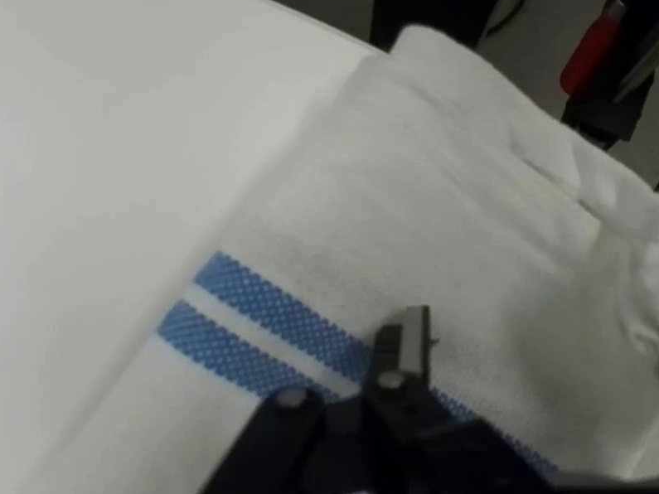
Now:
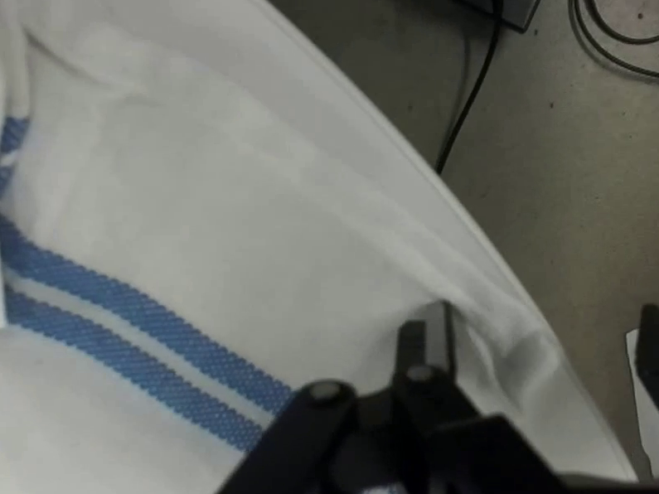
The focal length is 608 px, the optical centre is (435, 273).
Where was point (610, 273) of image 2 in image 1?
out of view
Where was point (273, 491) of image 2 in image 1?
on the gripper
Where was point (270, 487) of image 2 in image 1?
on the gripper
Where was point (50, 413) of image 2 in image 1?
out of view
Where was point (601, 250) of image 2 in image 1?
out of view
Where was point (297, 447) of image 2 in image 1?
on the gripper
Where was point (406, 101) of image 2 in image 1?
hidden
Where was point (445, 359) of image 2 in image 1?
on the gripper
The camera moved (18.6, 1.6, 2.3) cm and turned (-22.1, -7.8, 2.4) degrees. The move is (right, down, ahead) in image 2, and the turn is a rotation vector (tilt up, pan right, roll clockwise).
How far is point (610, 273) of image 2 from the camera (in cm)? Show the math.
Match in image 1: out of view, so can't triangulate
Estimated depth ≈ 99.7 cm
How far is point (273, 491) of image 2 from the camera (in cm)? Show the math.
Match in image 1: it moves with the camera, so can't triangulate
Estimated depth ≈ 9.3 cm
